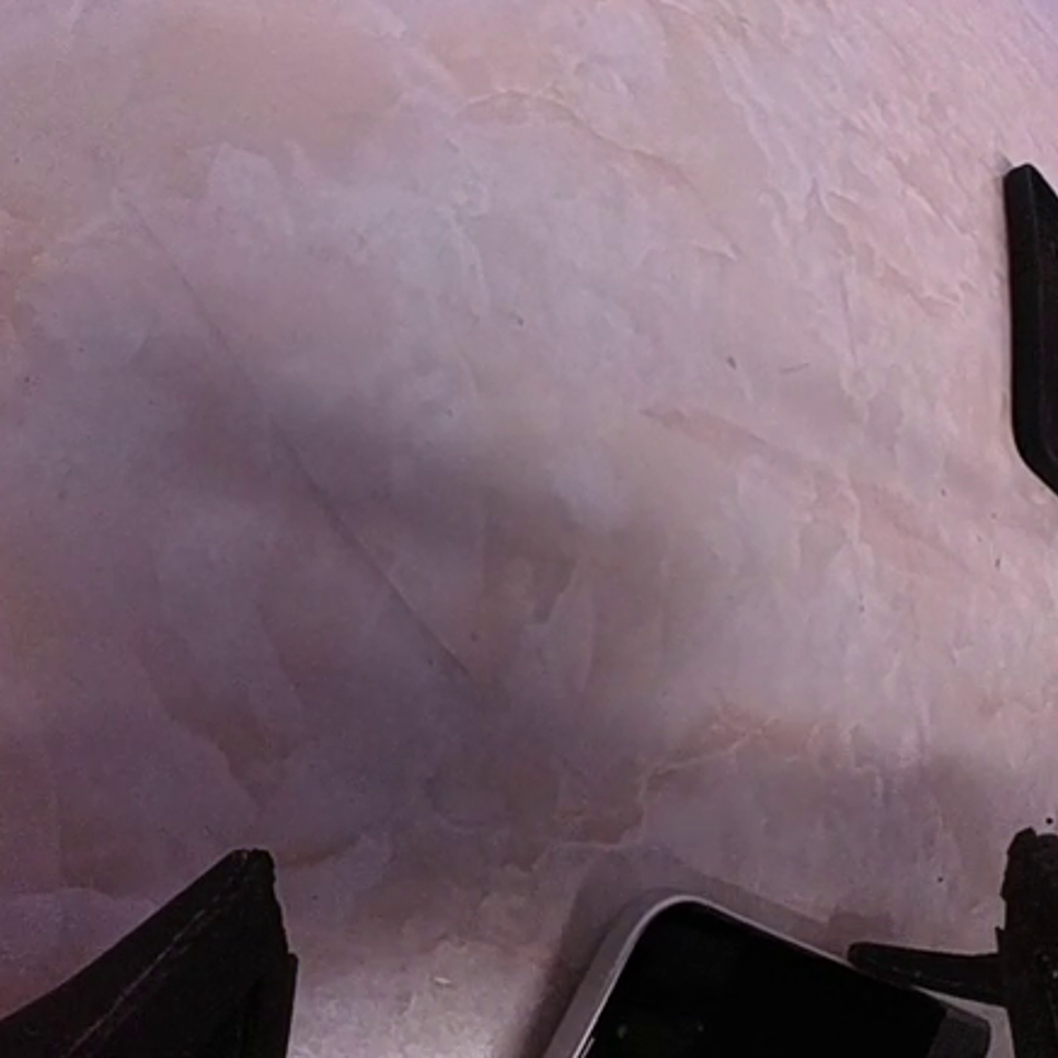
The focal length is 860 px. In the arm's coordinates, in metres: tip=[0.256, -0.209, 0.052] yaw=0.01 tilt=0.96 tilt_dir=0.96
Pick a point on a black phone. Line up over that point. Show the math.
Black phone: at (686, 984)
Where the gripper would land: (460, 852)
Error right in the image ≈ 0.042 m
Error up in the image ≈ -0.030 m
Image right, in the arm's axes = (cos(yaw), sin(yaw)) = (cos(0.01), sin(0.01)) = (1.000, 0.010)
Image up, in the arm's axes = (-sin(yaw), cos(yaw)) = (-0.010, 1.000)
Move = error right × image right + error up × image up = 0.042 × (1.000, 0.010) + (-0.030) × (-0.010, 1.000) = (0.042, -0.030) m
Target = tip + move = (0.256, -0.209) + (0.042, -0.030) = (0.298, -0.239) m
Length of the move = √(0.042² + (-0.030)²) = 0.052 m
Lined up to begin with (within 0.02 m)? 0.052 ≥ 0.02, so no
